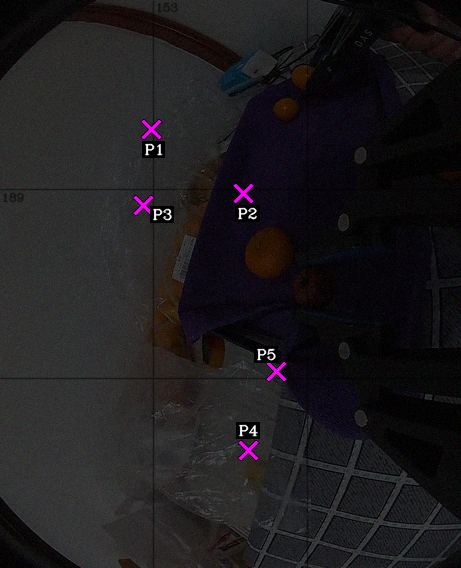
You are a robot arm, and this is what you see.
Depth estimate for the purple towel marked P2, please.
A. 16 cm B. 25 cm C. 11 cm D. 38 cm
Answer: B
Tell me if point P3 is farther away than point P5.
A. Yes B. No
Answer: A
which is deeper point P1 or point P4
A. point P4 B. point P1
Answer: B
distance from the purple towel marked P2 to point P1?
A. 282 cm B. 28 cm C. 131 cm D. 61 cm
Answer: B
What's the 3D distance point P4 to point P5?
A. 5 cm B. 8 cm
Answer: B
